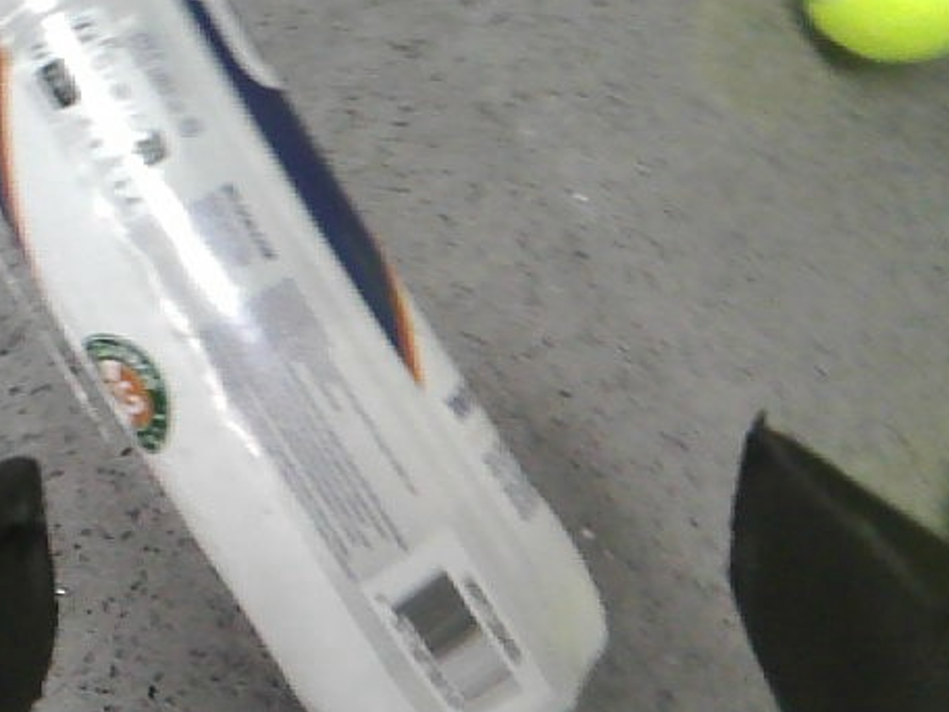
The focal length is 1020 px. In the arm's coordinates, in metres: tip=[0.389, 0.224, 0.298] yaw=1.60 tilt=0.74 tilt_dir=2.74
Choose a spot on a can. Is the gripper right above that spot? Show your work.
Can: pixel (146, 280)
Where the gripper would land: (165, 550)
Gap right in the image ≈ -0.019 m
Gap up in the image ≈ 0.051 m
Image right, in the arm's axes = (cos(yaw), sin(yaw)) = (cos(1.60), sin(1.60)) = (-0.029, 1.000)
Image up, in the arm's axes = (-sin(yaw), cos(yaw)) = (-1.000, -0.029)
Move = gap right × image right + gap up × image up = -0.019 × (-0.029, 1.000) + 0.051 × (-1.000, -0.029) = (-0.050, -0.020) m
Goal = tip + move = (0.389, 0.224) + (-0.050, -0.020) = (0.339, 0.204) m
Length of the move = √((-0.050)² + (-0.020)²) = 0.054 m
Lined up (within 0.02 m)? 0.054 ≥ 0.02, so no
